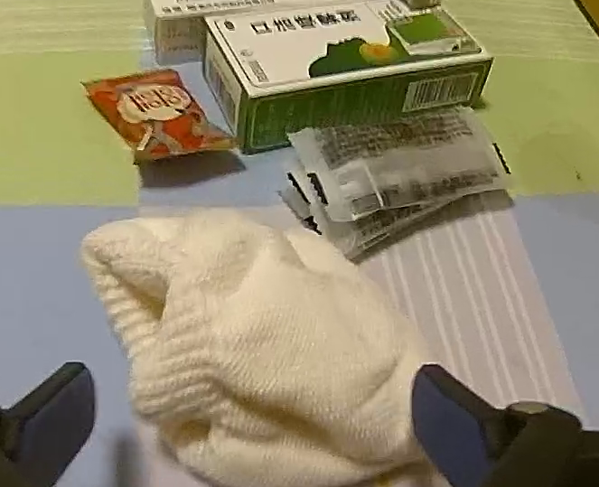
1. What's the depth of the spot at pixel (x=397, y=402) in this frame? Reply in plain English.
It's about 7.0 inches away.
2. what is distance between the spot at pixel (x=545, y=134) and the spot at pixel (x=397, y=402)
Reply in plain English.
Around 7.0 inches, point to point.
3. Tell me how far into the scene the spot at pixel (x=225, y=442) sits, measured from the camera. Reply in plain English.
That's 6.5 inches.
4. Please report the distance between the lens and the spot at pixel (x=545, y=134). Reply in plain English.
Close to 11.8 inches.
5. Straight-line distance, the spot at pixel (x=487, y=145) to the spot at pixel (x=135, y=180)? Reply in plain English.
Somewhere around 5.4 inches.
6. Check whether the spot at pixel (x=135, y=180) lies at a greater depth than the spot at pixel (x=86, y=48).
nope
